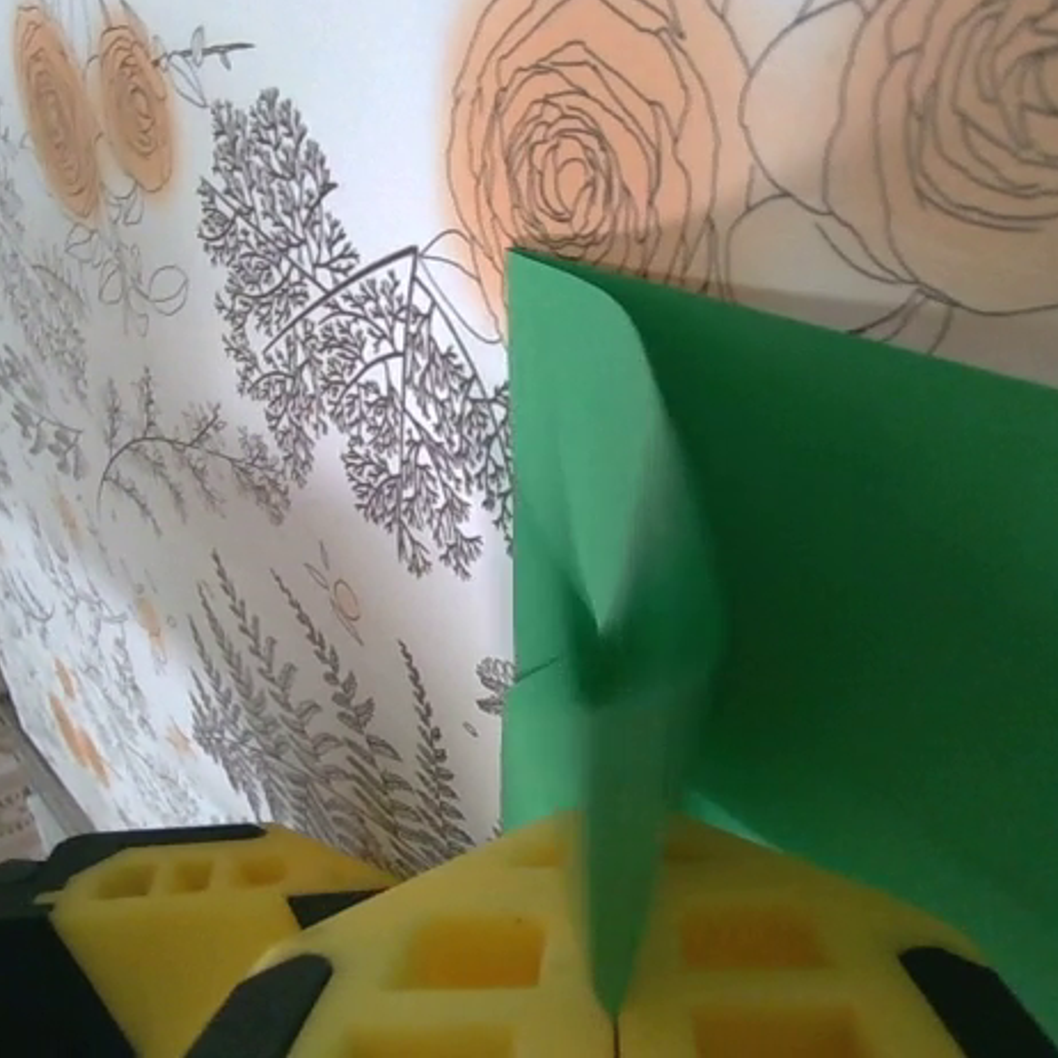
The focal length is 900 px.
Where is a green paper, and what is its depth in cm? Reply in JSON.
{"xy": [619, 621], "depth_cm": 8.7}
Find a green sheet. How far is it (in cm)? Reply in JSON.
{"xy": [1020, 685], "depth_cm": 6.5}
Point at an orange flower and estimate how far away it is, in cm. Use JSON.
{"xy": [53, 95], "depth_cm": 17.4}
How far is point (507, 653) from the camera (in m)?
0.121
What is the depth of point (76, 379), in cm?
22.4
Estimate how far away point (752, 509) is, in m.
0.078
